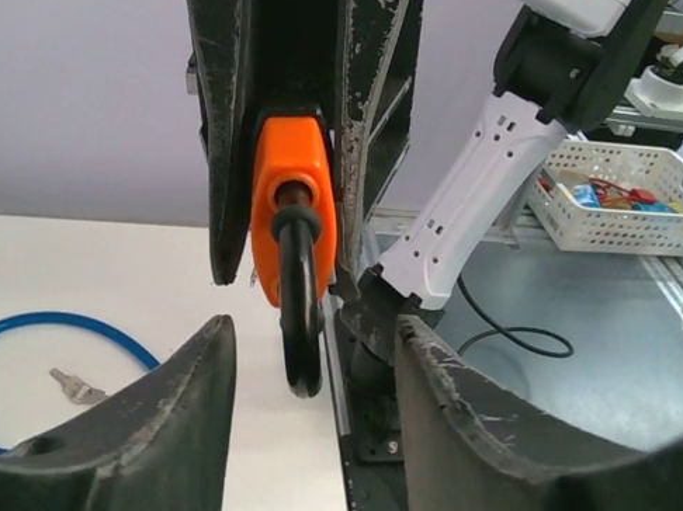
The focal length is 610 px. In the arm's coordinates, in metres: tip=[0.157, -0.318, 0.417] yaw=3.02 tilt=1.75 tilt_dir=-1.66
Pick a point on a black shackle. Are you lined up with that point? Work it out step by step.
Black shackle: at (300, 316)
Where the gripper would land if lowered straight down: (315, 327)
Error right in the picture ~ -0.007 m
Error up in the picture ~ -0.023 m
Picture right, in the arm's axes = (cos(yaw), sin(yaw)) = (cos(3.02), sin(3.02)) = (-0.993, 0.121)
Picture up, in the arm's axes = (-sin(yaw), cos(yaw)) = (-0.121, -0.993)
Move = error right * picture right + error up * picture up = -0.007 * (-0.993, 0.121) + (-0.023) * (-0.121, -0.993) = (0.010, 0.022) m
Target = tip + move = (0.157, -0.318) + (0.010, 0.022) = (0.167, -0.296) m
Length of the move = sqrt(0.010**2 + 0.022**2) = 0.024 m
Lined up (within 0.02 m)? 0.024 >= 0.02, so no
